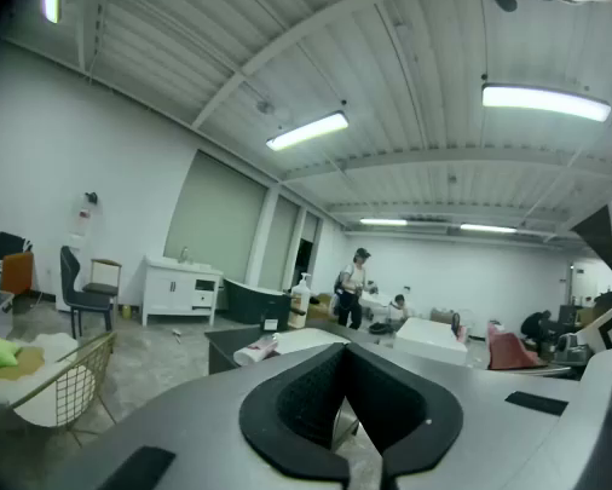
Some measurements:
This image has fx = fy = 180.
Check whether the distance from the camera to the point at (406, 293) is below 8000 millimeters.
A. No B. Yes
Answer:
B
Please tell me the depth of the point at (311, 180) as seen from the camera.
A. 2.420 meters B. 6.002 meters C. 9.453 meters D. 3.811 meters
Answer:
D
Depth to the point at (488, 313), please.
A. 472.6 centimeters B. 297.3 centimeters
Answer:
B
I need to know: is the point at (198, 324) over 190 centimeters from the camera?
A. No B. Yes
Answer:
B
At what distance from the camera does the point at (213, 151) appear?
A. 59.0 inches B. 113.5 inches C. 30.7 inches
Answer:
B
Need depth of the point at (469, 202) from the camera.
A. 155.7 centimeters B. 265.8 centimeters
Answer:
B
